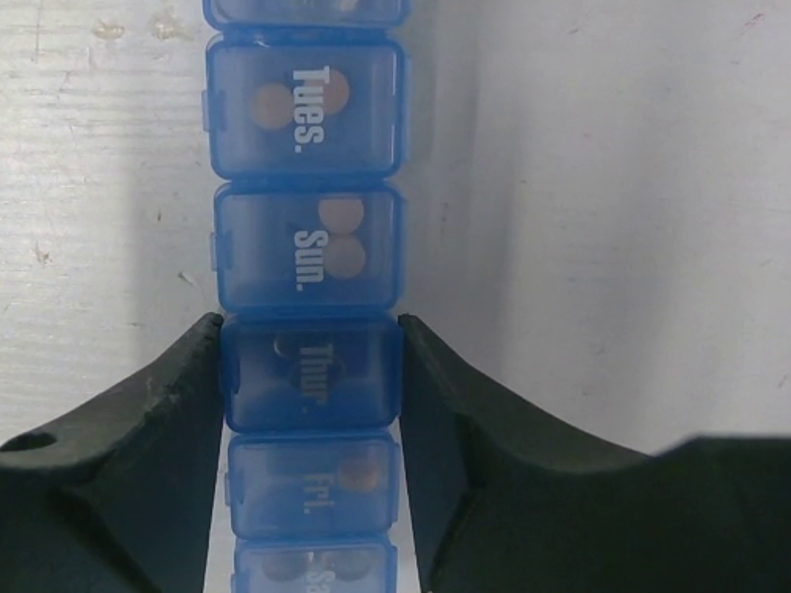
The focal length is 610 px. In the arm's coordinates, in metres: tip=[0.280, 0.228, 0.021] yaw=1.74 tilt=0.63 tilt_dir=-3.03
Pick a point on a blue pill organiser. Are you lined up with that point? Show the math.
Blue pill organiser: at (328, 484)
Going straight down, the gripper lands at: (313, 327)
Gap right in the picture: about 0.003 m
Gap up in the picture: about -0.031 m
Picture right, in the arm's axes = (cos(yaw), sin(yaw)) = (cos(1.74), sin(1.74)) = (-0.168, 0.986)
Picture up, in the arm's axes = (-sin(yaw), cos(yaw)) = (-0.986, -0.168)
Move = gap right * picture right + gap up * picture up = 0.003 * (-0.168, 0.986) + (-0.031) * (-0.986, -0.168) = (0.030, 0.008) m
New position = tip + move = (0.280, 0.228) + (0.030, 0.008) = (0.310, 0.236) m
Distance to move = sqrt(0.030^2 + 0.008^2) = 0.031 m
Lined up (within 0.02 m)? 0.031 >= 0.02, so no
